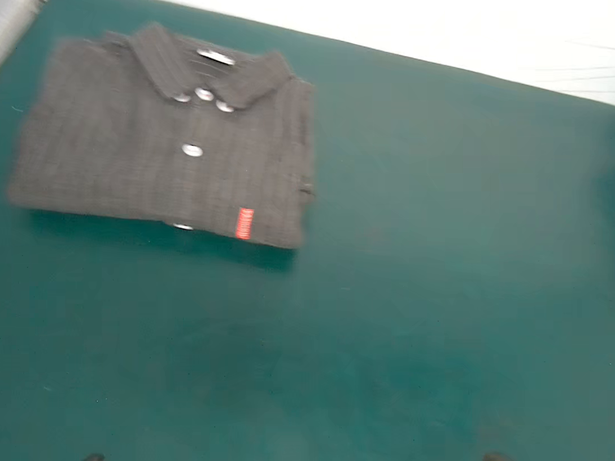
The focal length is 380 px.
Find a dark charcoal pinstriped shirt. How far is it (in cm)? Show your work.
Pixel: (169, 149)
Opposite edges: (32, 106), (313, 150)
Size in the image = √((313 − 32)² + (150 − 106)²) = 284 px
Actual size ≈ 24.6 cm
Depth = focal length × actual size / size in the image = 380 × 24.6 / 284 = 32.9 cm
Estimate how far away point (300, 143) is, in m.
0.362
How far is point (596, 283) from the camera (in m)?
0.383
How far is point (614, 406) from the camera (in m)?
0.325
